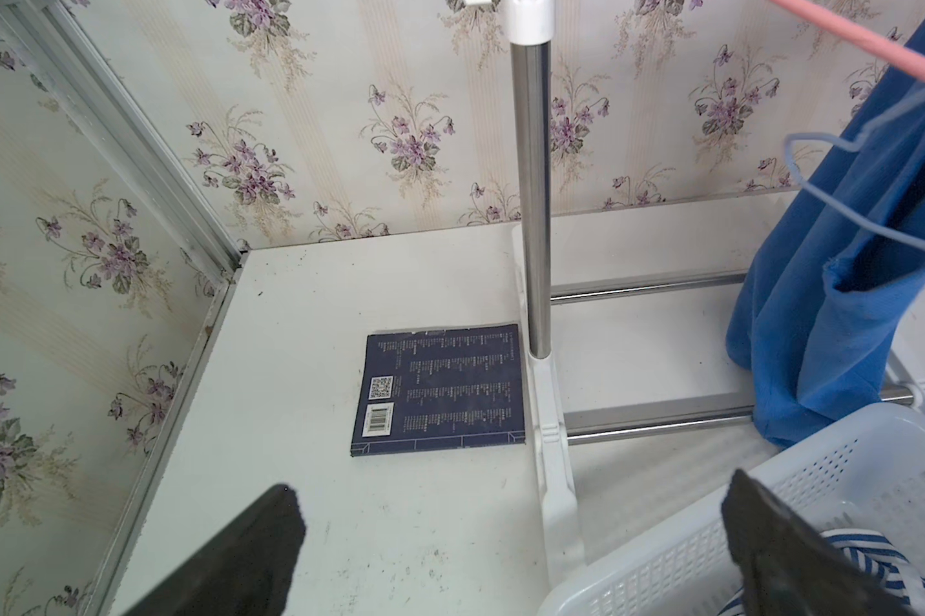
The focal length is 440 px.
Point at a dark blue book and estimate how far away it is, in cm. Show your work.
Position in the image: (442, 380)
Edge pixels: (431, 330), (439, 449)
Size in pixels = √((439 - 431)² + (449 - 330)²) = 119 px
Actual size ≈ 12.8 cm
Depth = focal length · actual size / size in pixels = 440 · 12.8 / 119 = 47.3 cm
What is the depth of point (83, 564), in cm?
43.9
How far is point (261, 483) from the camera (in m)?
0.444
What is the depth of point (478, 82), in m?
0.549
